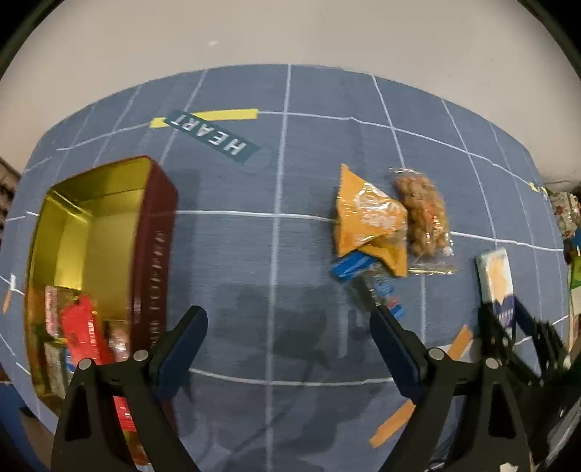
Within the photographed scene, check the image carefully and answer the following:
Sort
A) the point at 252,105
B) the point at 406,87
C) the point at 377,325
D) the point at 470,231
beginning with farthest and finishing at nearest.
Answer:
1. the point at 406,87
2. the point at 252,105
3. the point at 470,231
4. the point at 377,325

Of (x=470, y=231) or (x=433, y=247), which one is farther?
(x=470, y=231)

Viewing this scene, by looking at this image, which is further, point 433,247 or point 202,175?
point 202,175

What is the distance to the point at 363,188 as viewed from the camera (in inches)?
6.06

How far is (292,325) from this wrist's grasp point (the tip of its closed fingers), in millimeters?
29

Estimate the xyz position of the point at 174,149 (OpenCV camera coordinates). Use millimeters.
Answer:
(-120, -102, 195)

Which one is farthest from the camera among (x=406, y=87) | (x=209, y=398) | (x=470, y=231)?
(x=406, y=87)

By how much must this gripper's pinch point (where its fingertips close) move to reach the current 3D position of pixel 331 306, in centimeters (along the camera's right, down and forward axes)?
(3.0, 0.8, 2.5)

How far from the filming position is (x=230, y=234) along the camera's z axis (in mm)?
170

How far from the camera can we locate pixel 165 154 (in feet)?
0.635

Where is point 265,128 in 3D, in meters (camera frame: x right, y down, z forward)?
(-0.024, -0.119, 0.203)

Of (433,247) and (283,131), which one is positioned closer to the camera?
(433,247)

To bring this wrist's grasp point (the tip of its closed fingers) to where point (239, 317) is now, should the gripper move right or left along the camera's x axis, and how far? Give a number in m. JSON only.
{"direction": "left", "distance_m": 0.035}

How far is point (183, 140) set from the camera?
0.199 metres

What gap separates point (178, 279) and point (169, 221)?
47 mm

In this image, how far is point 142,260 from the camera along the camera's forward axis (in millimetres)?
121

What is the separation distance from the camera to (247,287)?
0.158m

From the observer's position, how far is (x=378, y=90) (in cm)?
23.3

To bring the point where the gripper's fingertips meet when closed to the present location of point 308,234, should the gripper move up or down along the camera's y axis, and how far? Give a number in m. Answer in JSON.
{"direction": "up", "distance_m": 0.044}

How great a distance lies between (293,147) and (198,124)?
0.112 m

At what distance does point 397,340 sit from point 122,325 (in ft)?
0.646

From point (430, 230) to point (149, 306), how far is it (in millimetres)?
214

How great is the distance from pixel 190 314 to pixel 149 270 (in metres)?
0.062

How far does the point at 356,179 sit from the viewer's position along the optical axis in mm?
155

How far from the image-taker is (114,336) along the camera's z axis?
13.8 centimetres

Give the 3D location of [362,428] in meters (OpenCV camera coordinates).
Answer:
(0.057, 0.141, 0.125)
